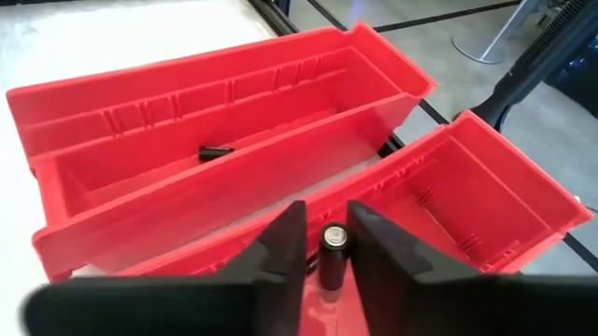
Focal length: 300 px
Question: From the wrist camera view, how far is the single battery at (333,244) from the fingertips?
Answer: About 1.5 centimeters.

